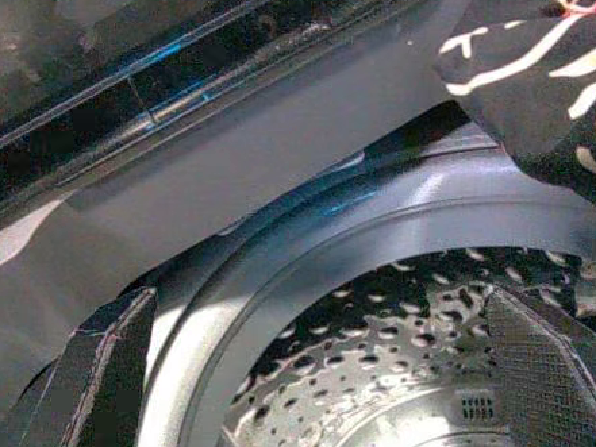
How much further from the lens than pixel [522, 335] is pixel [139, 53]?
0.153 meters

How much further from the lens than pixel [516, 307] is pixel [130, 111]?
0.152 meters

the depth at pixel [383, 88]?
0.297 meters

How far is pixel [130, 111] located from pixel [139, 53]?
0.027 meters

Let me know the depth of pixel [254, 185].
0.295 meters

